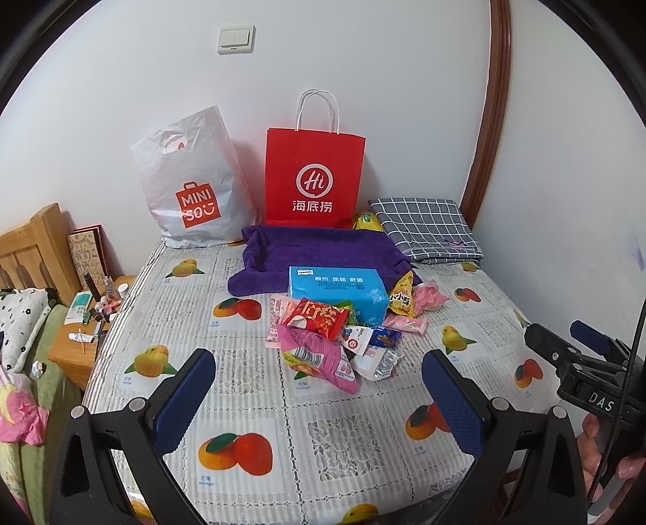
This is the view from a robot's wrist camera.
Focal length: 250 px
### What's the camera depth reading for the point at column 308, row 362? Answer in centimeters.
26.0 centimeters.

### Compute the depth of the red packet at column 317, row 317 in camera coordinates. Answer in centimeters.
30.1 centimeters.

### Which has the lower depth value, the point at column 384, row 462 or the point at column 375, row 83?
The point at column 384, row 462.

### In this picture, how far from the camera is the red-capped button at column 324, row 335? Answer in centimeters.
There isn't a red-capped button in this view.

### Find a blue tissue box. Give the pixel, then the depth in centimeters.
column 336, row 289, 37.5 centimeters

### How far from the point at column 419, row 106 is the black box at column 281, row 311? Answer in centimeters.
No black box in view, so I can't say.

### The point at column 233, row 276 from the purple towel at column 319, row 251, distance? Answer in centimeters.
22.3 centimeters.

